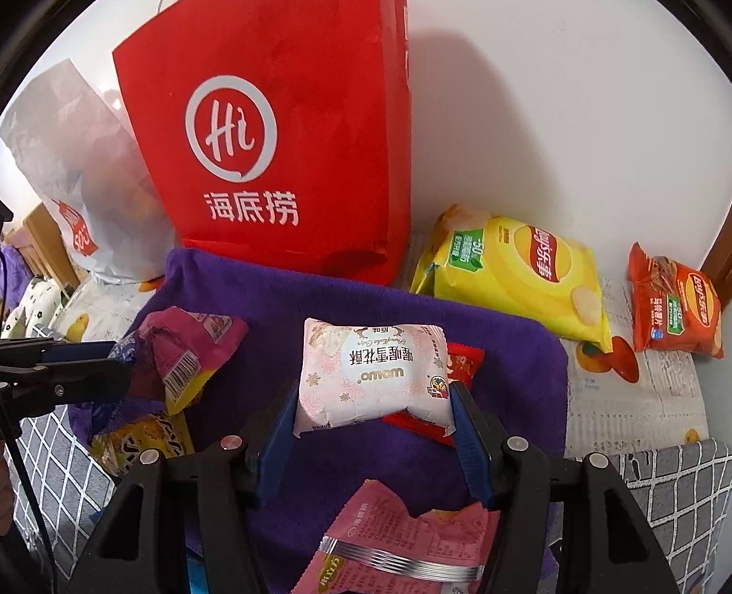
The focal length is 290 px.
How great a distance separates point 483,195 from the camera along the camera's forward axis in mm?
269

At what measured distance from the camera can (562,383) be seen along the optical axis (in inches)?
6.22

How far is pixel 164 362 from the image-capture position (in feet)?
0.503

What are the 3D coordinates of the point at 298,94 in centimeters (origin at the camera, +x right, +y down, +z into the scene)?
(-3.9, -11.5, 13.3)

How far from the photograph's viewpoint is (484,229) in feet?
0.766

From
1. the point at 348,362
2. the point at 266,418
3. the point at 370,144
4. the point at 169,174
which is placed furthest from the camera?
the point at 169,174

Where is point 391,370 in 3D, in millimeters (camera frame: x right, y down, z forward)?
(9, 27, 102)

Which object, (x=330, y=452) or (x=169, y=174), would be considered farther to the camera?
(x=169, y=174)

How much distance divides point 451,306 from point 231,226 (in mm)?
190

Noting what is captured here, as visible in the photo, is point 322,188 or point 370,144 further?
point 322,188

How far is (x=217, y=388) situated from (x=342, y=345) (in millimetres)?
141

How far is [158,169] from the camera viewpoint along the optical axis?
0.642ft

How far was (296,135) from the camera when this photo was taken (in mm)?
154

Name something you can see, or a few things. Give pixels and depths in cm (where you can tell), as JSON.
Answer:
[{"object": "small red packet", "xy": [466, 362], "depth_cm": 18.3}, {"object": "yellow chip bag", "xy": [525, 269], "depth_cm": 21.1}, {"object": "towel", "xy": [511, 377], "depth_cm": 17.5}, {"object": "red paper bag", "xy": [284, 130], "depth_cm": 15.3}, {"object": "white-and-pink pastry packet", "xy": [369, 362], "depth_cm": 10.6}, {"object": "white plastic bag", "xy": [74, 169]}]

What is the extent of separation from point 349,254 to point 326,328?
0.102 meters

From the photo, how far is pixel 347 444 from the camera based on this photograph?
166 millimetres

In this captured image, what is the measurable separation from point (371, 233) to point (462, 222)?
0.098 m

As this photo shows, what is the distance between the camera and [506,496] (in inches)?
2.22
